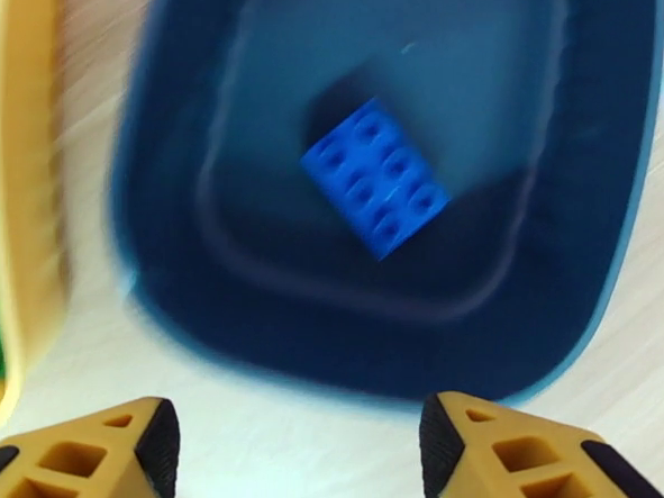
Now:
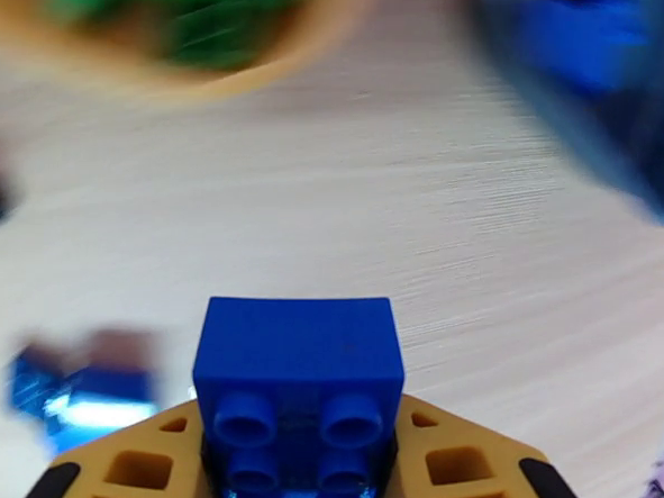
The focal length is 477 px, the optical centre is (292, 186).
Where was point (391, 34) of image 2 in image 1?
hidden
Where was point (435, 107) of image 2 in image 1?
hidden
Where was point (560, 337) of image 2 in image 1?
hidden
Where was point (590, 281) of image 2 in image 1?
hidden
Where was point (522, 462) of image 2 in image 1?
on the gripper
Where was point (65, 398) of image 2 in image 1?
out of view
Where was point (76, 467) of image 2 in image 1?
on the gripper
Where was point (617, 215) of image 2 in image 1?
hidden
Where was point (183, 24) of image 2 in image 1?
out of view
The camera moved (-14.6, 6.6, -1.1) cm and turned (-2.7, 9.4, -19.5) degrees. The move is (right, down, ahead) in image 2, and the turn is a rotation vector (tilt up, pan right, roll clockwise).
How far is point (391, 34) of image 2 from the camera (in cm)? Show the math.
In image 1: hidden, so can't triangulate
Depth by eye ~ 19.7 cm
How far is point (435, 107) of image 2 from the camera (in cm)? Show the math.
In image 1: hidden, so can't triangulate
Depth by eye ~ 20.3 cm
